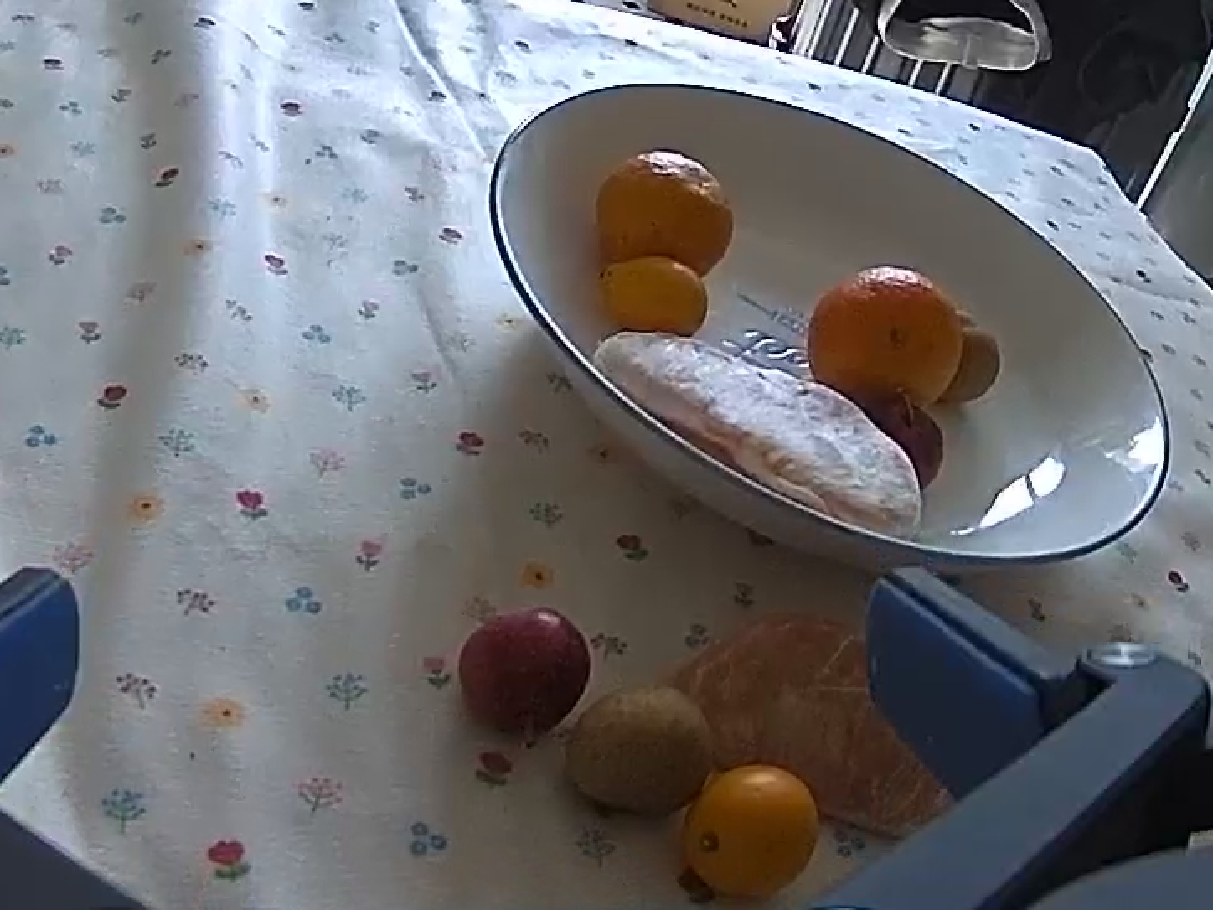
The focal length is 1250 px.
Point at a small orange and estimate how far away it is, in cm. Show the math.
Location: (654, 206)
Endpoints: (597, 206), (732, 216)
Span in pixels = sqrt((732 - 597)**2 + (216 - 206)**2) = 135 px
Physical span ~ 3.9 cm
Depth = focal length * physical span / span in pixels = 1250 * 3.9 / 135 = 36.1 cm
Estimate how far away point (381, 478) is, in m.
0.286
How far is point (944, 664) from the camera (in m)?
0.117
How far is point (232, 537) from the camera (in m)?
0.261
